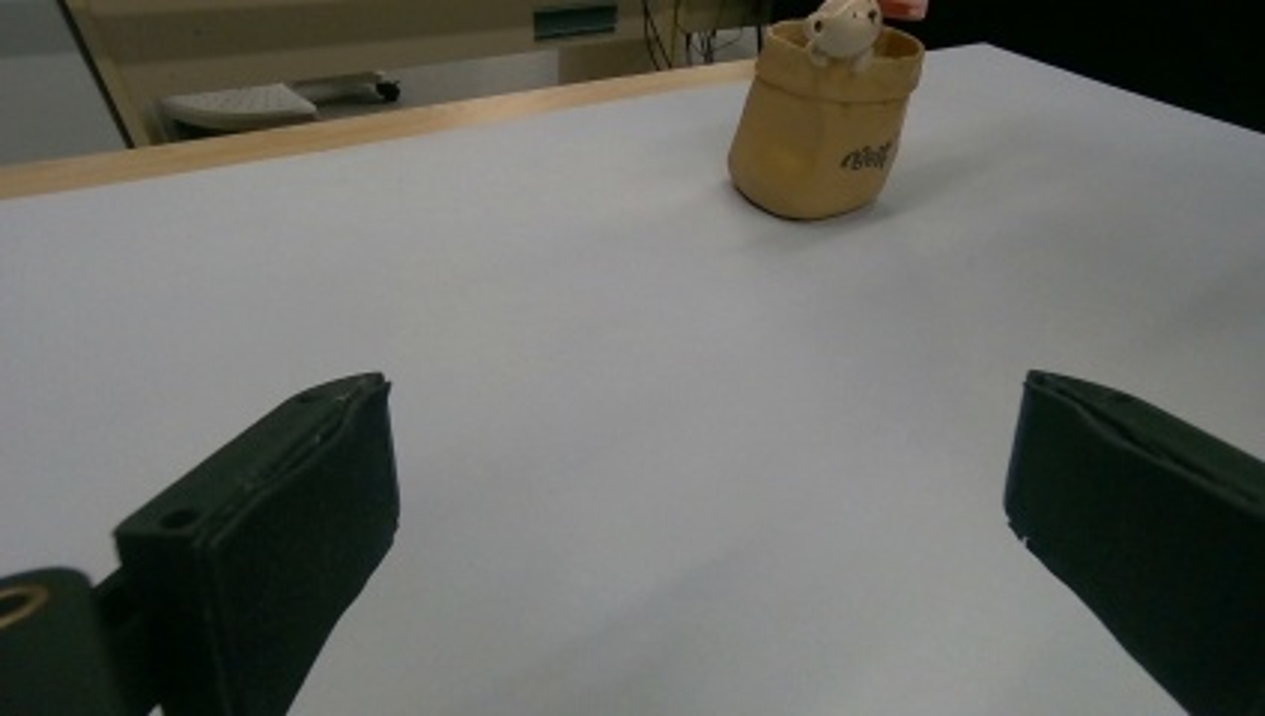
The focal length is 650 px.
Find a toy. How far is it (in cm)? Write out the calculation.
Position in the image: (845, 34)
Edge pixels: (807, 35), (875, 35)
Apparent size = 875 - 807 = 68 px
Actual size ≈ 2.8 cm
Depth = focal length · actual size / apparent size = 650 · 2.8 / 68 = 26.8 cm
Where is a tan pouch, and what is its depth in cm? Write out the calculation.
Position in the image: (824, 111)
Edge pixels: (749, 96), (895, 139)
Apparent size = √((895 - 749)² + (139 - 96)²) = 152 px
Actual size ≈ 7.3 cm
Depth = focal length · actual size / apparent size = 650 · 7.3 / 152 = 31.2 cm
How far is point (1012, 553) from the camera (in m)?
0.185
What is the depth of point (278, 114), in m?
1.673
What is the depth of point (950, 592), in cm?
17.4
